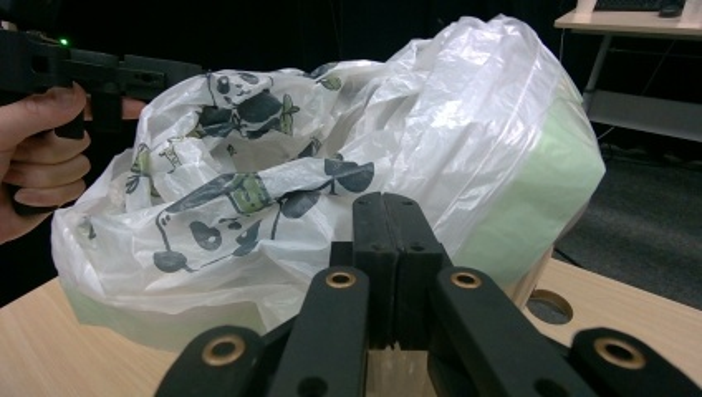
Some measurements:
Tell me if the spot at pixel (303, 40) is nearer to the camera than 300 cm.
Yes
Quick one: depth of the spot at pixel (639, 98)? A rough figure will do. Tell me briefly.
About 157 cm from the camera.
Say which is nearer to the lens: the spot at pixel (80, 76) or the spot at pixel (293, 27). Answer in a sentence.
The spot at pixel (80, 76) is closer to the camera.
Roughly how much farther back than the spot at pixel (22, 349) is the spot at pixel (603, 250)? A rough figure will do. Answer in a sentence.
The gap is 96 cm.
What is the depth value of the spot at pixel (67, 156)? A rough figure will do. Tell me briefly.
About 24 cm from the camera.
